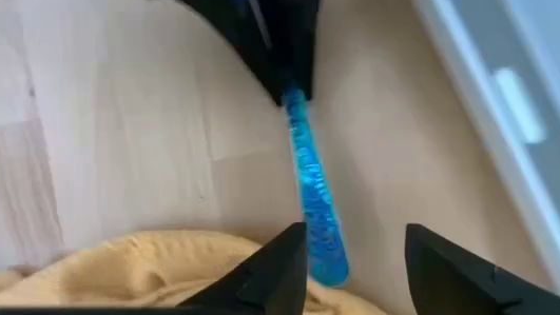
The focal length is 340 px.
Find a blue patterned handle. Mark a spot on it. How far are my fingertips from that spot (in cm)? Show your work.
Where the fingertips would meet: pixel (360, 242), depth: about 10.9 cm
Blue patterned handle: pixel (328, 259), depth: about 16.6 cm
Ahead = object depth - fingertip depth = 16.6 - 10.9 = 5.7 cm
Right of the fingertips: about -1.0 cm
Down from the fingertips: about 1.8 cm
Total distance = sqrt(ahead^2 + right^2 + down^2) = sqrt(5.7^2 + (-1.0)^2 + 1.8^2) = 6.1 cm
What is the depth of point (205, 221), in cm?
19.1
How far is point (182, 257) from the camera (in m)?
0.175
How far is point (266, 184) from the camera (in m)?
0.189
